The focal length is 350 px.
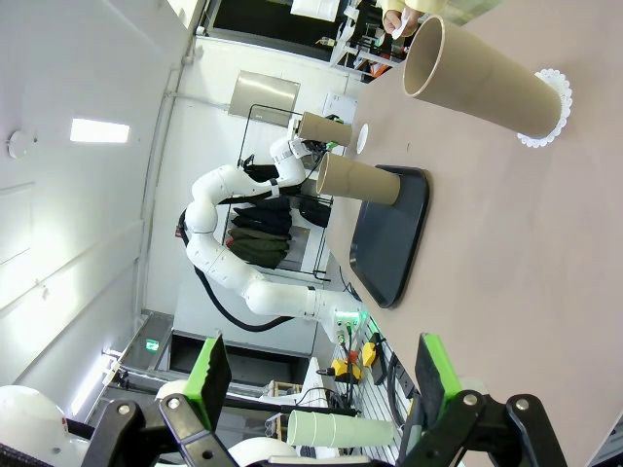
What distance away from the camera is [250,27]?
3.897m

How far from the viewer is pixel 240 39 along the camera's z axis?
12.817ft

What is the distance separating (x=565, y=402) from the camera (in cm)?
22.8

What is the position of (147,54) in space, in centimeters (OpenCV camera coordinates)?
(-165.2, -188.4, 286.7)

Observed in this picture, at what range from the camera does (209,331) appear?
4.506 meters

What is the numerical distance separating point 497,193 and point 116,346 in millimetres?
4572

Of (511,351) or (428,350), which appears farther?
(511,351)

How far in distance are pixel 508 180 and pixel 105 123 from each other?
315.7 cm

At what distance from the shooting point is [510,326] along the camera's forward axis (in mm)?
327

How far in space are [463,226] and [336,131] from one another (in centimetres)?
69.7

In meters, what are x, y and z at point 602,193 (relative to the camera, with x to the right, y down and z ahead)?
(0.250, -0.045, 0.232)

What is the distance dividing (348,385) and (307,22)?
444.4 cm

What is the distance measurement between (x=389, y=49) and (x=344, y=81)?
1449mm

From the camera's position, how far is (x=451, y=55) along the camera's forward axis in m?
0.250

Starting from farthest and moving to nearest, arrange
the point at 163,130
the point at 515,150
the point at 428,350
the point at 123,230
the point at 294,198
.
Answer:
the point at 294,198
the point at 163,130
the point at 123,230
the point at 515,150
the point at 428,350

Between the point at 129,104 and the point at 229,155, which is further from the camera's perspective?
the point at 229,155

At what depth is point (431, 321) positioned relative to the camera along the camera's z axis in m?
0.486

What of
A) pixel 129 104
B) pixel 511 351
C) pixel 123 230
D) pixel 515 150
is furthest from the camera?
pixel 123 230

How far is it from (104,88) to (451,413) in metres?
3.178

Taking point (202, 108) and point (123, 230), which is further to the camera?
point (202, 108)

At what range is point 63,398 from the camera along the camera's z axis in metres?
2.558

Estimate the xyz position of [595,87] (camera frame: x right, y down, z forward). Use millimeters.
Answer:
(270, -152, 235)

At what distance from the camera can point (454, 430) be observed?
7.8cm
